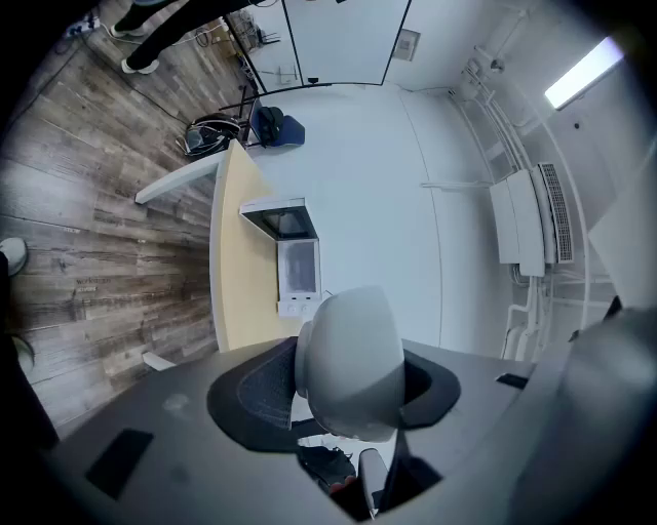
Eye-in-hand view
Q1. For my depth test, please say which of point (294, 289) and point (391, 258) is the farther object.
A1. point (391, 258)

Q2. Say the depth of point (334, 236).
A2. 1.33 m

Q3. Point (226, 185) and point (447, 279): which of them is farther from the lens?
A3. point (447, 279)

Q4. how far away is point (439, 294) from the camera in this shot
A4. 1.29 m

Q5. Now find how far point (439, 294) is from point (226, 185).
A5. 1.72 m

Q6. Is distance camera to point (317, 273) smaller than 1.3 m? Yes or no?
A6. yes

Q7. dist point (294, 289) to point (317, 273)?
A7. 0.16 m

